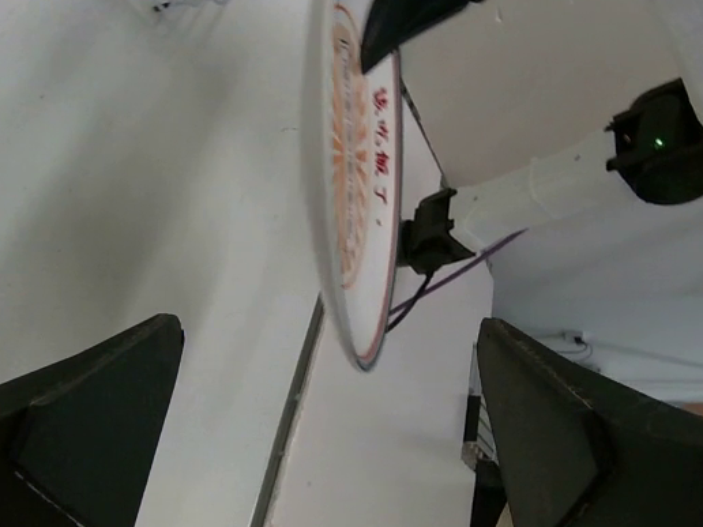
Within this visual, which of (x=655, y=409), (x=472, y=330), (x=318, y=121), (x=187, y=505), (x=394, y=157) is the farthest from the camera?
(x=472, y=330)

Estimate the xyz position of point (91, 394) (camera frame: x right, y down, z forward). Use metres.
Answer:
(-0.049, 0.025, 0.099)

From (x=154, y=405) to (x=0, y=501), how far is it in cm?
5.8

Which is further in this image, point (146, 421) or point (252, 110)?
point (252, 110)

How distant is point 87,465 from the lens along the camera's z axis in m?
0.098

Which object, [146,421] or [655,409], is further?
[146,421]

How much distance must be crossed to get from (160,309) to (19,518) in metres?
0.358

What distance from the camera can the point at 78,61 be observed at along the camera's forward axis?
38.0 cm

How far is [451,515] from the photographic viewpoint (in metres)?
0.907

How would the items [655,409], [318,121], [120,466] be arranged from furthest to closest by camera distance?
[318,121]
[120,466]
[655,409]

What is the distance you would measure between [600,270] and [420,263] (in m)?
0.788

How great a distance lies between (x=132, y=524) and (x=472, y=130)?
88.7cm

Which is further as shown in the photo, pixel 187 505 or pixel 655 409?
pixel 187 505

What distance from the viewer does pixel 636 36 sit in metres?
0.715

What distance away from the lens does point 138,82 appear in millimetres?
425

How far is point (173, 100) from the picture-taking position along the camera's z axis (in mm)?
455

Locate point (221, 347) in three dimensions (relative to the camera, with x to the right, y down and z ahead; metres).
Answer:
(-0.117, 0.076, 0.478)

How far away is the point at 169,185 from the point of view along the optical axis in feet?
1.451

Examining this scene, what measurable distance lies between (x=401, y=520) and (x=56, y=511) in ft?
2.406

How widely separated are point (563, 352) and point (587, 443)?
2.870 metres

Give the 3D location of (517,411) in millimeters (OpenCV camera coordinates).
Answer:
(35, 32, 115)

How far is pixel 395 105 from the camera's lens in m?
0.291

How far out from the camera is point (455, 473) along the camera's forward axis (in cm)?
94.1
